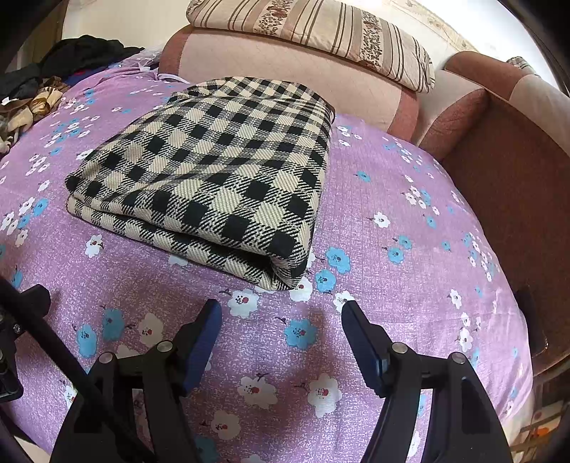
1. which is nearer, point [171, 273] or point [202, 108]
Point [171, 273], by the look of it.
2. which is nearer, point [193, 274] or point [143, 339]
Point [143, 339], by the look of it.
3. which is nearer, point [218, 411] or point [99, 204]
Point [218, 411], by the look of it.
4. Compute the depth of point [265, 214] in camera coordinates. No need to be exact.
Depth: 5 inches.
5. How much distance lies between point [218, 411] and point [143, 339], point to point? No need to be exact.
2 inches
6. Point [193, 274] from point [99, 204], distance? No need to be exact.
They're about 4 inches apart.
